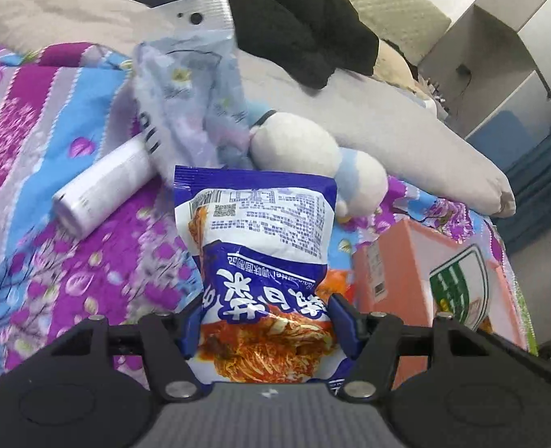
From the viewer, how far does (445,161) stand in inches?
30.35

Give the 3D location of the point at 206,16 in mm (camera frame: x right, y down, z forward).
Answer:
(-89, -275, 325)

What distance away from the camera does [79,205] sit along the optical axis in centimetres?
25.2

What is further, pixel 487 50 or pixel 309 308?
pixel 487 50

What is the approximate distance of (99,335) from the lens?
3.02 inches

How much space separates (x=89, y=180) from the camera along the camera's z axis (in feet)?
0.879

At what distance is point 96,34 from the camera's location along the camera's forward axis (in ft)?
1.261

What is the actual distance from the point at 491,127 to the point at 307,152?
6.141 feet

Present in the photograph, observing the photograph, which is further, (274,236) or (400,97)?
(400,97)

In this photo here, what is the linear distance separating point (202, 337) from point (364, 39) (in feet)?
2.800

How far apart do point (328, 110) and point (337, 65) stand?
0.260 m

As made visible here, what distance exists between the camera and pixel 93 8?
0.401 meters

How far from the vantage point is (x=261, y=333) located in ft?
0.397

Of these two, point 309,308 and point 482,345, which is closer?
point 482,345

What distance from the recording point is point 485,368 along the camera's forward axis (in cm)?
5.7

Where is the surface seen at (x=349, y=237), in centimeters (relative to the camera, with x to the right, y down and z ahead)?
(12.1, 2.2, 48.8)

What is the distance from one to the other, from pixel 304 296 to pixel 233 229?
48 mm

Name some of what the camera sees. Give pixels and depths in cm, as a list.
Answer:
- flowery bedsheet (29, 157): 27.7 cm
- white tube (102, 185): 27.6 cm
- pale purple bag (191, 88): 35.1 cm
- blue kimchi packet (260, 234): 15.1 cm
